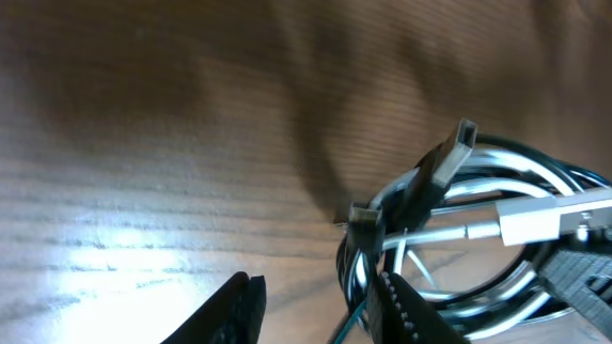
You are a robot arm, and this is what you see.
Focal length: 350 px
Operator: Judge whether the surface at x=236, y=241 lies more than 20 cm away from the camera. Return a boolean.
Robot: False
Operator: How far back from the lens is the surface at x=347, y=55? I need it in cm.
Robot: 16.7 cm
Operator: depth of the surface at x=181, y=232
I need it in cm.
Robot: 15.0 cm
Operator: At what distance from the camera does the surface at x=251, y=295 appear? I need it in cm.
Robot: 9.2 cm
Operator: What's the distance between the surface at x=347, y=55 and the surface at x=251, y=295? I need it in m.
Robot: 0.122 m
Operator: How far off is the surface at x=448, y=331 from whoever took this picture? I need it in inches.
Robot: 2.4 in
